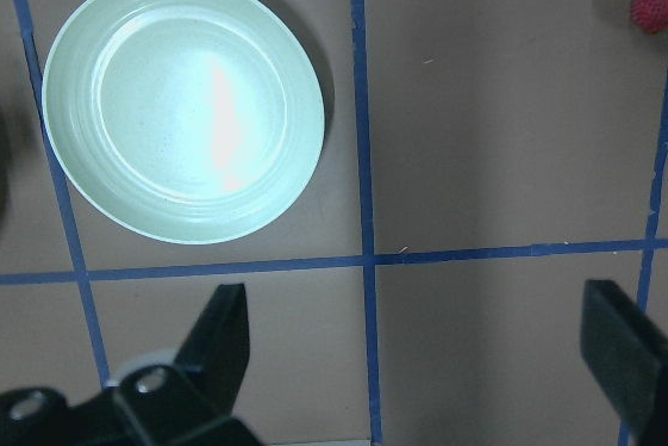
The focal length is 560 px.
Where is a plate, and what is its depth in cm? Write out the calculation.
Pixel: (182, 109)
Endpoints: (80, 6), (284, 210)
Apparent size = √((284 - 80)² + (210 - 6)²) = 288 px
Physical size ≈ 19.8 cm
Depth = focal length × physical size / apparent size = 560 × 19.8 / 288 = 38.5 cm
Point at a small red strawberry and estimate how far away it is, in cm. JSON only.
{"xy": [656, 5], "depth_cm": 38.5}
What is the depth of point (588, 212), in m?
0.464
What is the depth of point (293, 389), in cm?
50.9
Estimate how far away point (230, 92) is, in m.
0.415
